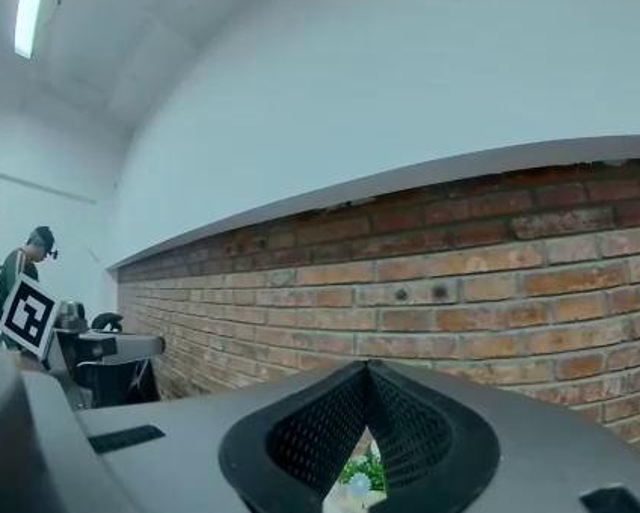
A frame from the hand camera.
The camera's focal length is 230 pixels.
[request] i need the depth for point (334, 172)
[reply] 45.3cm
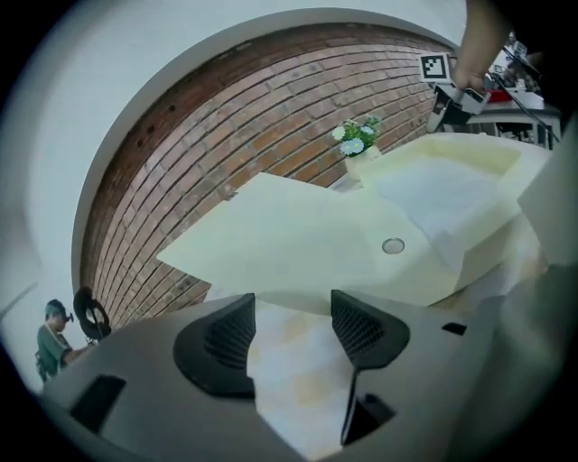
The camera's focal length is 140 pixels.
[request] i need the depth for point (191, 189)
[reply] 42.7cm
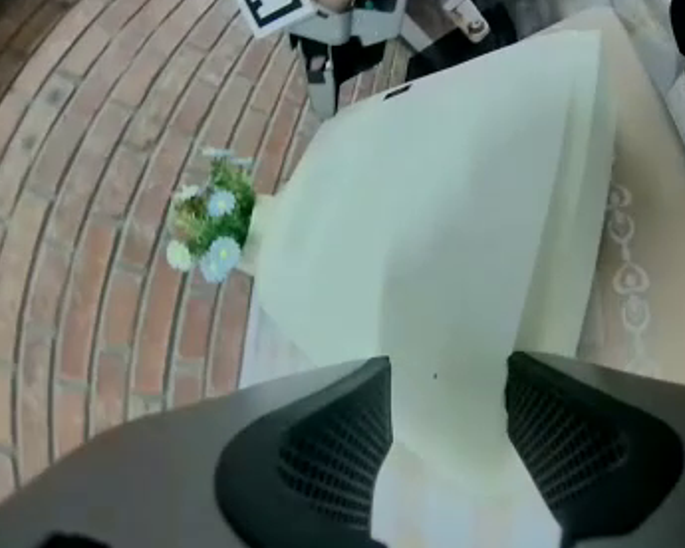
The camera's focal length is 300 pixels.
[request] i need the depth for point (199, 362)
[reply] 51.9cm
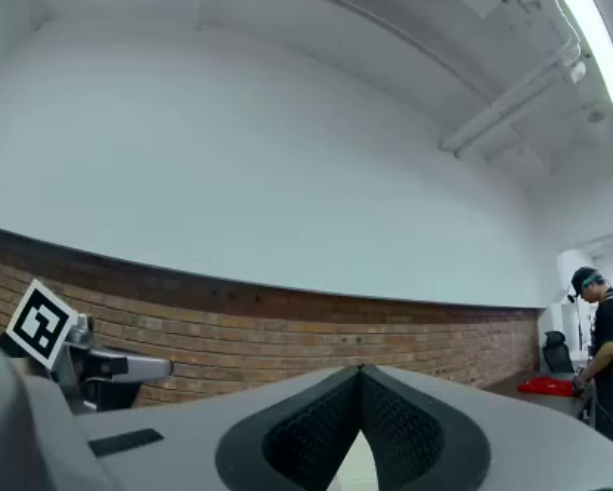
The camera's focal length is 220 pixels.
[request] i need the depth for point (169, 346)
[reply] 89.7cm
